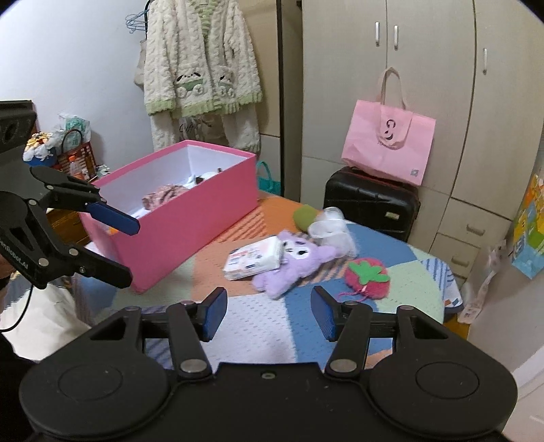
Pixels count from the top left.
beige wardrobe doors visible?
Yes.
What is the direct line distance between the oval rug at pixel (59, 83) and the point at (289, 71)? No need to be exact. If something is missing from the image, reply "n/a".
n/a
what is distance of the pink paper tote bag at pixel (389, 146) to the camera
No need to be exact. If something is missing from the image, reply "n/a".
78 centimeters.
